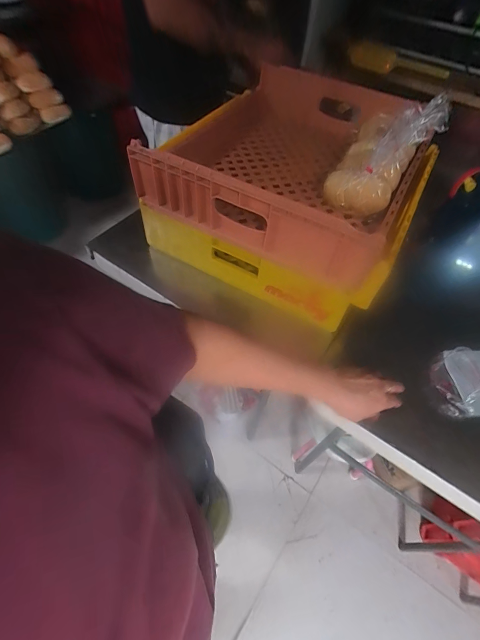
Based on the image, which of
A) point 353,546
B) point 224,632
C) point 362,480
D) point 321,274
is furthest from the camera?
point 362,480

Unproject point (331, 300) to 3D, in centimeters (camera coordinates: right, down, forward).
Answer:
(17.2, -3.7, 58.6)

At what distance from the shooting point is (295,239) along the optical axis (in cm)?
52.5

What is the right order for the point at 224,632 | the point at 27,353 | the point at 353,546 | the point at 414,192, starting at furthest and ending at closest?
the point at 353,546 → the point at 224,632 → the point at 414,192 → the point at 27,353

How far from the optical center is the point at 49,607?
0.461 ft

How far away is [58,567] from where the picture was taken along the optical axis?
0.145 m

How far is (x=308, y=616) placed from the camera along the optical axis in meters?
0.905

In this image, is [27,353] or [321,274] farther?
[321,274]

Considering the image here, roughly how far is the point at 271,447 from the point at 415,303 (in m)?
0.756

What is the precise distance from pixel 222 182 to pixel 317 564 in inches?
44.48

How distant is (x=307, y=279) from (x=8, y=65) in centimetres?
158.5

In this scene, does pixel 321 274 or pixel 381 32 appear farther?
pixel 381 32

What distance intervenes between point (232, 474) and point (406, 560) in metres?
0.595

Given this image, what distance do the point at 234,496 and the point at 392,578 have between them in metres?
0.531

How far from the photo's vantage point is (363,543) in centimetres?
100.6

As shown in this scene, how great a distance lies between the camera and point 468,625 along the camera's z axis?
89.0 centimetres

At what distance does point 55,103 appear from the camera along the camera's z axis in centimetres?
133.3

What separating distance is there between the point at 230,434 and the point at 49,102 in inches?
61.43

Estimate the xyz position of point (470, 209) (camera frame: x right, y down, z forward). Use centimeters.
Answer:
(62.3, -29.8, 84.4)

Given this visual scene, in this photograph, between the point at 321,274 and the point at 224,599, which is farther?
the point at 224,599

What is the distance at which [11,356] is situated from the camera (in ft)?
0.441

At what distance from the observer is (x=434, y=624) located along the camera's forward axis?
0.891m

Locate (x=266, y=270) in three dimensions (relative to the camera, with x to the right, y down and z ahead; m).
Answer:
(0.051, -0.096, 0.609)
